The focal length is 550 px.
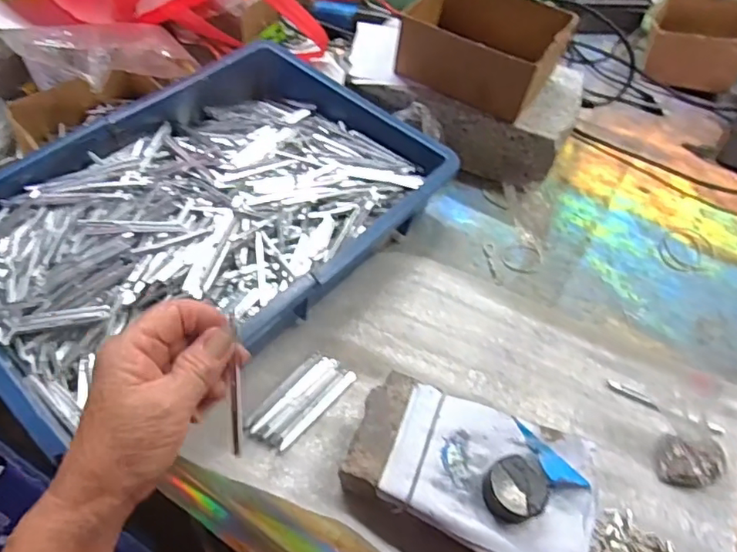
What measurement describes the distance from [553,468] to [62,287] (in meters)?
0.404

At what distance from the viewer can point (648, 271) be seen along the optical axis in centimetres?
58.5

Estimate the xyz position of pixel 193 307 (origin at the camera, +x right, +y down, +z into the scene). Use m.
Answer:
(-0.096, 0.017, 0.292)

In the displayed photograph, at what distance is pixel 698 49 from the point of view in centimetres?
72.8

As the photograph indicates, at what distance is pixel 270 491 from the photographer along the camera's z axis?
1.323 feet

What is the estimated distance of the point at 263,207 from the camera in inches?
20.15

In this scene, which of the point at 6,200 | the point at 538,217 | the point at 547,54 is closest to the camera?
the point at 6,200

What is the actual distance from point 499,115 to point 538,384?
0.891ft

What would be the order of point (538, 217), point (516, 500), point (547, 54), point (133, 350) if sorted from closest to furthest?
1. point (133, 350)
2. point (516, 500)
3. point (547, 54)
4. point (538, 217)

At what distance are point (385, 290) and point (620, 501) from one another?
246mm

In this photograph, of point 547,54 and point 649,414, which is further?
point 547,54

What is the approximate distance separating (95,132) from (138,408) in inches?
13.98

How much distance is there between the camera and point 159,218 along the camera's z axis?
483mm

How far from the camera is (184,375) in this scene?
0.272m

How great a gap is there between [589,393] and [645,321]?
10.7 cm

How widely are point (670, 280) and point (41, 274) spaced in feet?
1.927

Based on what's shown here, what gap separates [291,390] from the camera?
1.487 ft

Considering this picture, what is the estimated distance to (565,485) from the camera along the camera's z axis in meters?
0.397

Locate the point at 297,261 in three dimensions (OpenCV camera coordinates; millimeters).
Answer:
(-66, -13, 493)

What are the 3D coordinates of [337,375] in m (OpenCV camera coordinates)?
(-0.028, 0.083, 0.469)

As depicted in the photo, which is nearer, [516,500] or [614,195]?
[516,500]

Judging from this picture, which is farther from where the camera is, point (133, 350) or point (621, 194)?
point (621, 194)

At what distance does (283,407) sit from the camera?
44.1cm
